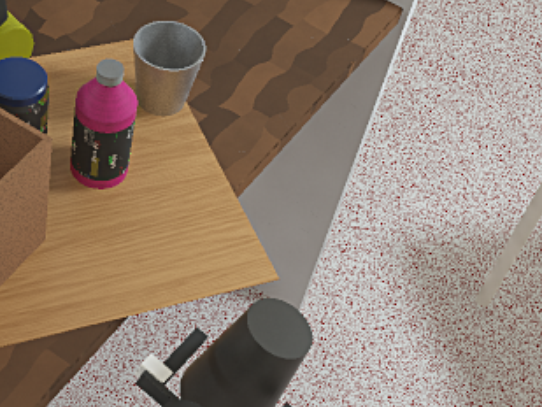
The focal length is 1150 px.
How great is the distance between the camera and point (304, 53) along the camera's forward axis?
1562mm

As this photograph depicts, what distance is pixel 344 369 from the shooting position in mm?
2167

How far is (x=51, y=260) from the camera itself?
4.152 feet

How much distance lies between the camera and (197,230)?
1.333 metres

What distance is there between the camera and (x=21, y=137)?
1169 millimetres

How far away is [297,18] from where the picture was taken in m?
1.605
